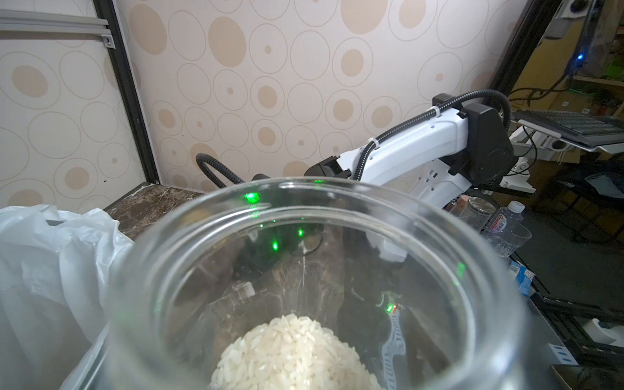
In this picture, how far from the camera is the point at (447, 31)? 516mm
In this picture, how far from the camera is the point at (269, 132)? 695mm
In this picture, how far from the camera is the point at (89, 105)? 585mm
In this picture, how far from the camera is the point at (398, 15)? 512mm
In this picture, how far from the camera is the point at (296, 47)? 570mm
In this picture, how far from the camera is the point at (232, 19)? 558mm
